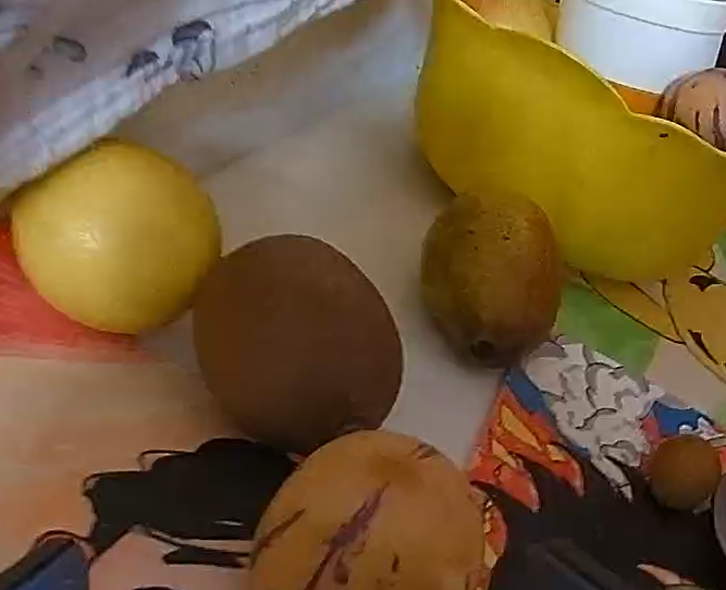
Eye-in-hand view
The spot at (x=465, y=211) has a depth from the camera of 28.0 cm.
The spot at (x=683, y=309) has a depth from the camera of 40.3 cm.
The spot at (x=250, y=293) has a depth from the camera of 19.9 cm.
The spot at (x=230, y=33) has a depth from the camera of 22.8 cm.
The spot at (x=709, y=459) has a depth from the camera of 25.6 cm.
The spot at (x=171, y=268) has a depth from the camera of 21.1 cm.
